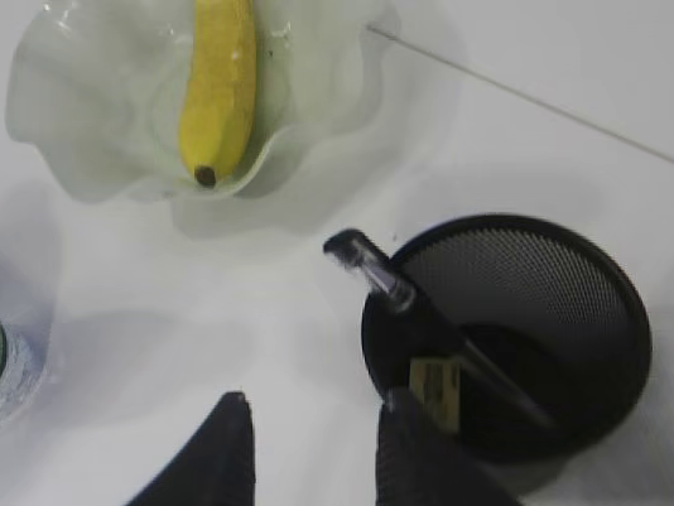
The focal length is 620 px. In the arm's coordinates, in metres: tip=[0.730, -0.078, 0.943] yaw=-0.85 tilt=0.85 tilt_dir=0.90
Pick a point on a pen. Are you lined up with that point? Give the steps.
Pen: at (415, 317)
Spot straight below the gripper: (381, 482)
Offset right in the picture ≈ 0.021 m
Offset up in the picture ≈ 0.045 m
Picture right, in the arm's axes = (cos(yaw), sin(yaw)) = (cos(-0.85), sin(-0.85)) = (0.660, -0.751)
Picture up, in the arm's axes = (-sin(yaw), cos(yaw)) = (0.751, 0.660)
Move = offset right · picture right + offset up · picture up = 0.021 · (0.660, -0.751) + 0.045 · (0.751, 0.660) = (0.048, 0.014) m
Target = tip + move = (0.730, -0.078) + (0.048, 0.014) = (0.778, -0.064) m
Distance to move = √(0.048² + 0.014²) = 0.050 m
Lined up (within 0.02 m)? 0.050 ≥ 0.02, so no
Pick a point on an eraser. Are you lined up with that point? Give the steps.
Eraser: at (441, 395)
Spot straight below the gripper: (381, 482)
Offset right in the picture ≈ 0.029 m
Offset up in the picture ≈ 0.032 m
Picture right, in the arm's axes = (cos(yaw), sin(yaw)) = (cos(-0.85), sin(-0.85)) = (0.660, -0.751)
Picture up, in the arm's axes = (-sin(yaw), cos(yaw)) = (0.751, 0.660)
Move = offset right · picture right + offset up · picture up = 0.029 · (0.660, -0.751) + 0.032 · (0.751, 0.660) = (0.043, -0.001) m
Target = tip + move = (0.730, -0.078) + (0.043, -0.001) = (0.773, -0.079) m
Distance to move = √(0.043² + (-0.001)²) = 0.043 m
Lined up (within 0.02 m)? 0.043 ≥ 0.02, so no
